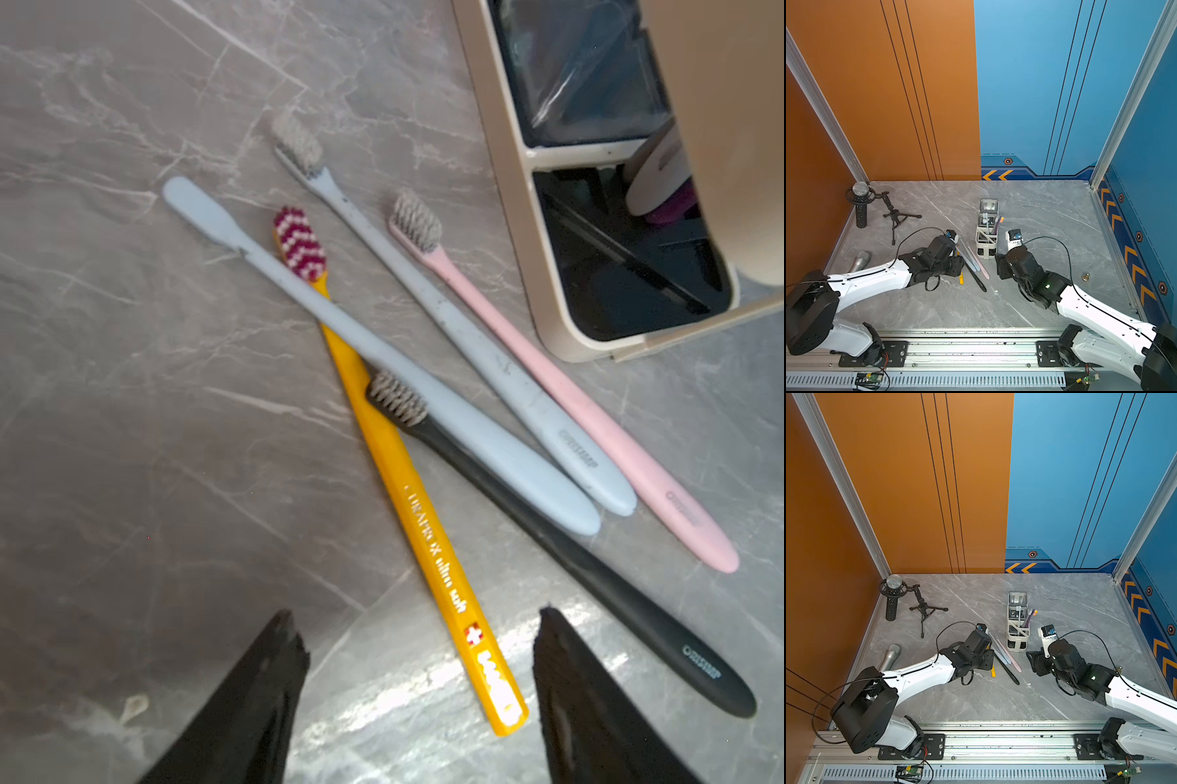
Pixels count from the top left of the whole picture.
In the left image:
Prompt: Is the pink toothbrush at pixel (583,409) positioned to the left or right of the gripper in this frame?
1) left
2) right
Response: 2) right

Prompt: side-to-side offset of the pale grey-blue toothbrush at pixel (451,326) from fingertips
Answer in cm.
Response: 1.1 centimeters right

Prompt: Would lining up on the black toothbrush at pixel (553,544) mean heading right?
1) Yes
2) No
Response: 1) Yes

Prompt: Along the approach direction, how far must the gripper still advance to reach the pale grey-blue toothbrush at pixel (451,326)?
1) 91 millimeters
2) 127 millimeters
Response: 1) 91 millimeters

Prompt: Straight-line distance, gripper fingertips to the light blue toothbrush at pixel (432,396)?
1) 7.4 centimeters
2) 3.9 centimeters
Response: 1) 7.4 centimeters

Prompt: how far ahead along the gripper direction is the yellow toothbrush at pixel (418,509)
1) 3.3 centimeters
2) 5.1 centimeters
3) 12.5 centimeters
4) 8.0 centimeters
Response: 2) 5.1 centimeters

